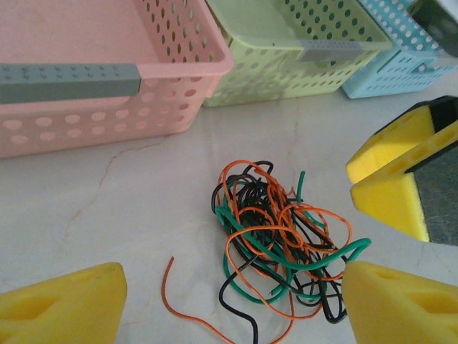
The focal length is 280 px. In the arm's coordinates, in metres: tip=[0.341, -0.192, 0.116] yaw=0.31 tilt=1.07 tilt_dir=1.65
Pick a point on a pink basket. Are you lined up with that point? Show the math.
Pink basket: at (187, 64)
Spot straight below the gripper: (173, 312)
Error right in the image ≈ -0.021 m (measured parallel to the ground, though from here the point appears right of the landing spot)
Error up in the image ≈ 0.117 m
Image right, in the arm's axes = (cos(yaw), sin(yaw)) = (cos(0.31), sin(0.31)) = (0.952, 0.305)
Image up, in the arm's axes = (-sin(yaw), cos(yaw)) = (-0.305, 0.952)
Move = error right × image right + error up × image up = -0.021 × (0.952, 0.305) + 0.117 × (-0.305, 0.952) = (-0.056, 0.105) m
Goal = tip + move = (0.341, -0.192) + (-0.056, 0.105) = (0.285, -0.087) m
Distance to move = √((-0.056)² + 0.105²) = 0.119 m
Lined up (within 0.02 m)? 0.119 ≥ 0.02, so no
